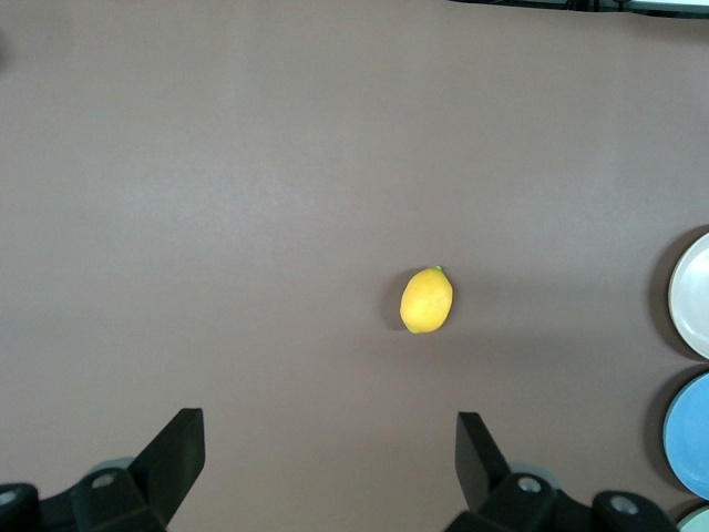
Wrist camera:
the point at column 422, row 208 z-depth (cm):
59.3
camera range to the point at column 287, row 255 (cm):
59.5
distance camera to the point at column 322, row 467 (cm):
61.7
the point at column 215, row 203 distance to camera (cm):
58.8
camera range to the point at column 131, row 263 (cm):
59.3
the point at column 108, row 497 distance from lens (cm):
9.8
